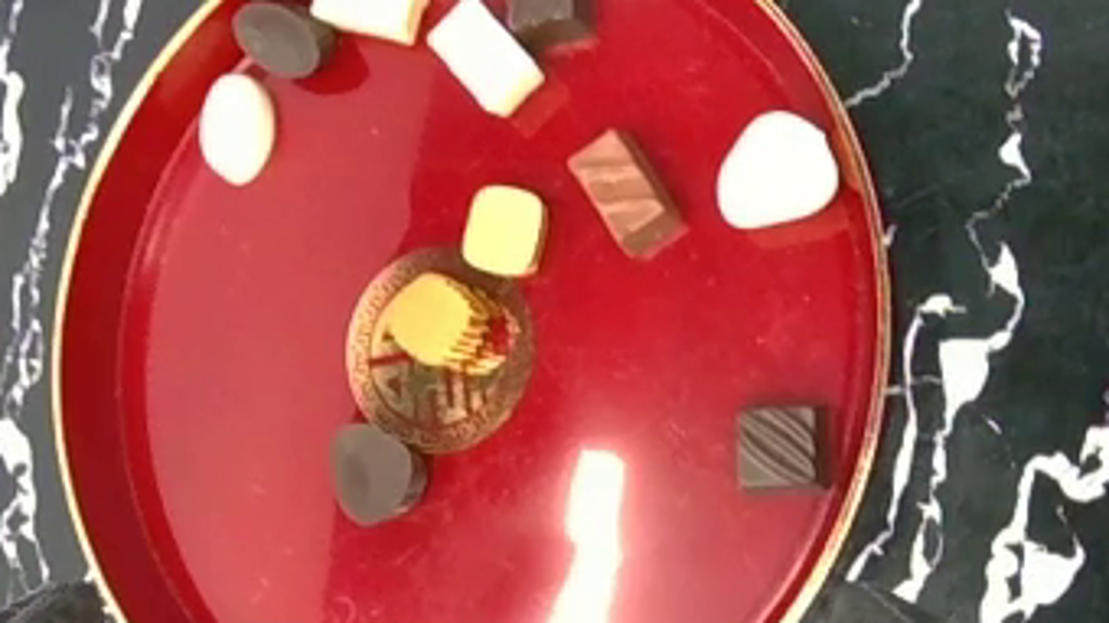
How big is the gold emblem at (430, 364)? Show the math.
True size ~ 6.2 cm
Edge pixels: (393, 432), (480, 275)
Size in pixels = sqrt((480 - 393)**2 + (432 - 275)**2) = 179 px
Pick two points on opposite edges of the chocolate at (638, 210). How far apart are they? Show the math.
True size ~ 3.8 cm
Edge pixels: (594, 143), (662, 247)
Size in pixels = sqrt((662 - 594)**2 + (247 - 143)**2) = 124 px
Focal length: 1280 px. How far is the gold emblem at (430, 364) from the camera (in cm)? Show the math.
Distance = focal length * true size / size in pixels = 1280 * 6.2 / 179 = 44.3 cm
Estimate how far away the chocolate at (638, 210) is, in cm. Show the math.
Distance = focal length * true size / size in pixels = 1280 * 3.8 / 124 = 39.2 cm
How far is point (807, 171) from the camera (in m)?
0.37
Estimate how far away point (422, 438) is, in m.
0.43
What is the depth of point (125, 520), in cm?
48.1
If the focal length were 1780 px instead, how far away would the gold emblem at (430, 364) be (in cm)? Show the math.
Distance = focal length * true size / size in pixels = 1780 * 6.2 / 179 = 61.7 cm
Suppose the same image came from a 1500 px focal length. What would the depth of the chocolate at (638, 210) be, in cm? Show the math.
Distance = focal length * true size / size in pixels = 1500 * 3.8 / 124 = 46.0 cm
